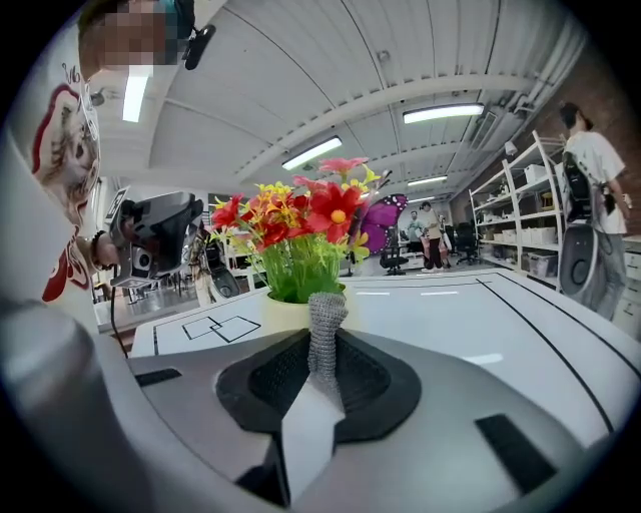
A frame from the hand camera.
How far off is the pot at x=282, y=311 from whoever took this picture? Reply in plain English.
Roughly 0.13 meters.
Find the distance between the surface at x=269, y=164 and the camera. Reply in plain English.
Close to 3.01 meters.
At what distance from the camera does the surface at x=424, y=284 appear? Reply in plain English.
It's about 0.35 meters away.
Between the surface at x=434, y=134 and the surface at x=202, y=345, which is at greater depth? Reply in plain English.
The surface at x=434, y=134 is the farther one.
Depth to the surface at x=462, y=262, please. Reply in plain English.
Roughly 3.44 meters from the viewpoint.
